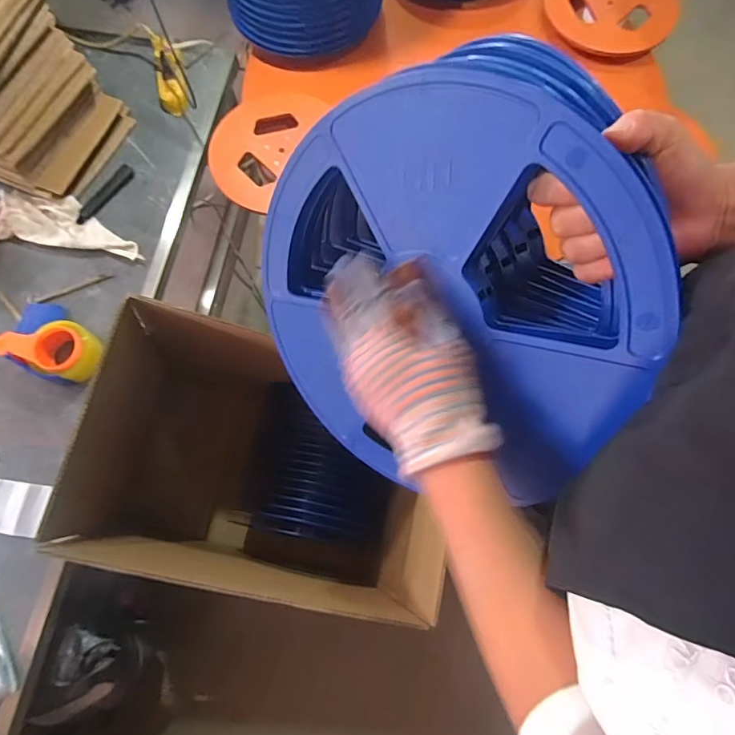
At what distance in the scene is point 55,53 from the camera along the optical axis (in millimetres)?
835

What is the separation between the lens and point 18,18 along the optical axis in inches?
30.23

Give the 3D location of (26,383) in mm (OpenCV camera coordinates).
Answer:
(-613, 29, 853)

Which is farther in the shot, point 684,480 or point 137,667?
point 137,667

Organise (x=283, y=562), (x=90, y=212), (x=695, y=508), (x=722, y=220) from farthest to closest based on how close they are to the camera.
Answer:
(x=283, y=562), (x=90, y=212), (x=722, y=220), (x=695, y=508)

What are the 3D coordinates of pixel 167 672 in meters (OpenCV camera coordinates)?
(-0.432, 0.656, 1.029)

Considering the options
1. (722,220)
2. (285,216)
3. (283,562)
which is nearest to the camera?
(722,220)

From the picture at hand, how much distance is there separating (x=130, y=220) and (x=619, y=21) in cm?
107.6

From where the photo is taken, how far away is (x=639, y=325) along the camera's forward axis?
11.24 inches

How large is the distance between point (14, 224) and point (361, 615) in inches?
37.27

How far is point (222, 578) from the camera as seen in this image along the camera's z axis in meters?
0.669

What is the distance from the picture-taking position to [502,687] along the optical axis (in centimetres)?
28.3

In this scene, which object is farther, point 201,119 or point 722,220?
point 201,119

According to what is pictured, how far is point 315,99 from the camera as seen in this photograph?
0.919 meters

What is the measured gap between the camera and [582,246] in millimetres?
297

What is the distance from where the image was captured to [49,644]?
0.782 meters

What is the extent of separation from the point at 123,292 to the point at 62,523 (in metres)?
0.436

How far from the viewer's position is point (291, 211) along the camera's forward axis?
0.394 metres

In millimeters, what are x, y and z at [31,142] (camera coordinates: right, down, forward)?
(-603, -404, 852)

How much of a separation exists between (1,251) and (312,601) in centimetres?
87.0

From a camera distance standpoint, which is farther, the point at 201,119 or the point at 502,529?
the point at 201,119

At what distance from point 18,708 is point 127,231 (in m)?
0.812

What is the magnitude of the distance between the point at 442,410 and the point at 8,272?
0.967 metres
